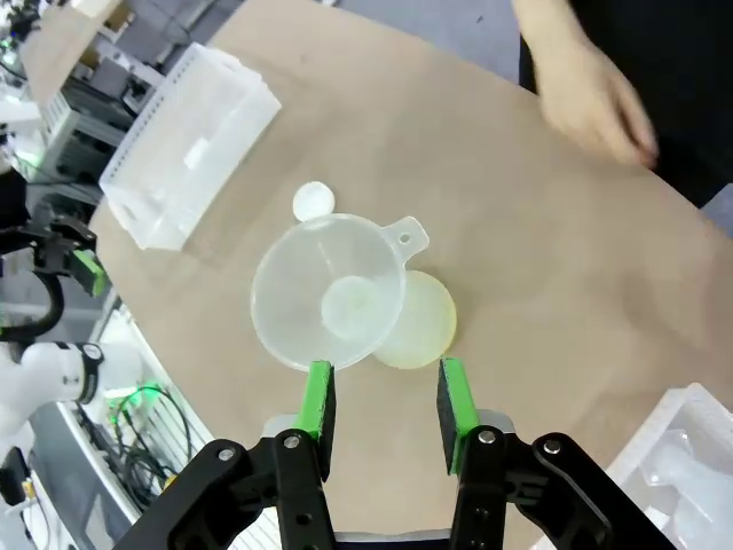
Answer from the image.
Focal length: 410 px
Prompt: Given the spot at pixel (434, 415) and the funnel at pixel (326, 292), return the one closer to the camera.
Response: the funnel at pixel (326, 292)

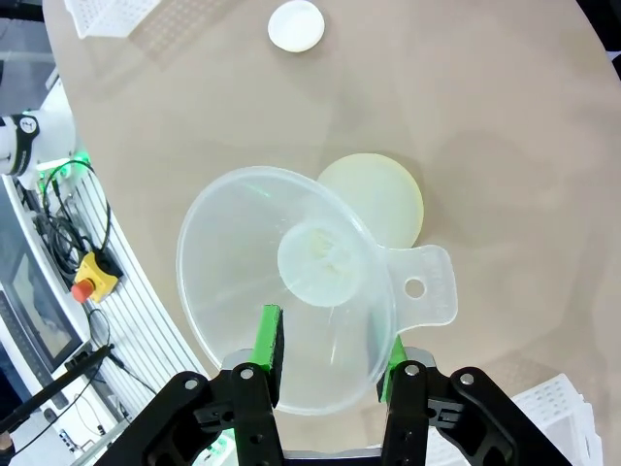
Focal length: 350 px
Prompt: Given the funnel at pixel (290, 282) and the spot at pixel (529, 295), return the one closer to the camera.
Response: the funnel at pixel (290, 282)

